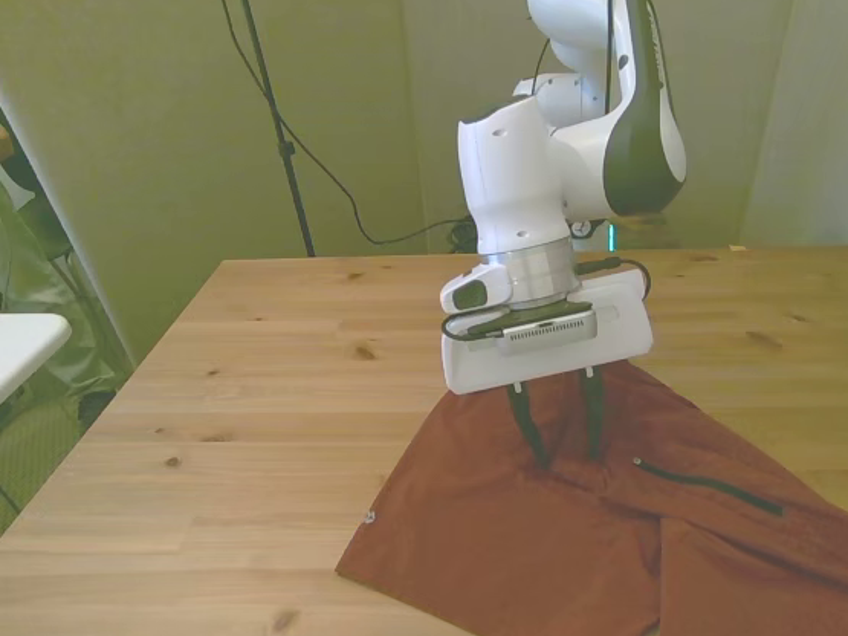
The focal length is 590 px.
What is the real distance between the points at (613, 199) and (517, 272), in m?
0.115
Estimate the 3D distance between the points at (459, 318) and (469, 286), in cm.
3.3
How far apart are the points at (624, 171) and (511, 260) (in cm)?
12.6
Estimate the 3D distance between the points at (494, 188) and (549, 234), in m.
0.062
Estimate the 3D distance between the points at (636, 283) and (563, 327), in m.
0.082
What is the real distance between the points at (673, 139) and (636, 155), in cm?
4.2
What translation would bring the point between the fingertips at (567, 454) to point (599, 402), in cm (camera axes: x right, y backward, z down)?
2.8, 2.2, -5.6
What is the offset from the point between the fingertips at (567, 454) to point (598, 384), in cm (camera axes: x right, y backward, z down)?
2.6, 2.6, -7.4
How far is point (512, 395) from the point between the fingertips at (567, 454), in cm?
8.8
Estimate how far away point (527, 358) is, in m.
0.560
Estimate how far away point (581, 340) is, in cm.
55.6
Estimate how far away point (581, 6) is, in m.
0.607
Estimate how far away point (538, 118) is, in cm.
51.6
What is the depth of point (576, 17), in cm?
61.7
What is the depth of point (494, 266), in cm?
52.9
